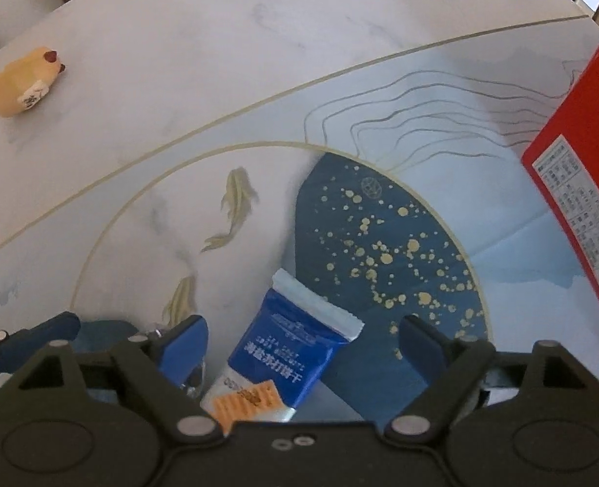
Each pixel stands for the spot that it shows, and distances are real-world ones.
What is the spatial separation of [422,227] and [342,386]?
0.087 meters

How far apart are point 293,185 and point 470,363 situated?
0.425ft

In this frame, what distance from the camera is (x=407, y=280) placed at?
169mm

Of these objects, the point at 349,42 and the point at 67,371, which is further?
the point at 349,42

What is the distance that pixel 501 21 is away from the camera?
22.3 cm

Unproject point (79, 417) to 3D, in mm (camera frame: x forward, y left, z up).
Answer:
(54, 42, -33)

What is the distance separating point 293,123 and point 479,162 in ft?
0.356

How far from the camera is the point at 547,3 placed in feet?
0.753

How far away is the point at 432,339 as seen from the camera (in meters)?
0.094

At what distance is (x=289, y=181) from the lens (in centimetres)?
18.3

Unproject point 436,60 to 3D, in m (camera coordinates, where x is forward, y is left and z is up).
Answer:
(0.212, -0.092, 0.125)

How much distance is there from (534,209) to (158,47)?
26.8 centimetres

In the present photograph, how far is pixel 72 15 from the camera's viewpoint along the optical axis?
24.0 centimetres

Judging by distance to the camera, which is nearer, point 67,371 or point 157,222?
point 67,371

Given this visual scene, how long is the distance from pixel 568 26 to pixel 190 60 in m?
0.326

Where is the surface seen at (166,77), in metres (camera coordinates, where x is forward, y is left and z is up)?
(0.207, 0.087, 0.107)

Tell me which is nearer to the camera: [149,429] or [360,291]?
[149,429]

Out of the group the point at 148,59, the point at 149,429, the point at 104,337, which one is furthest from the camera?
the point at 148,59

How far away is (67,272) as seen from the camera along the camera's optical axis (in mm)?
165

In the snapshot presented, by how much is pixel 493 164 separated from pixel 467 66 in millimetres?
80

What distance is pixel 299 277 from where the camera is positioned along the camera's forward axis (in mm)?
168

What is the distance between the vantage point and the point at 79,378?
6.6cm

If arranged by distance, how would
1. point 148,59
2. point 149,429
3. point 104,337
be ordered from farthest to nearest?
1. point 148,59
2. point 104,337
3. point 149,429
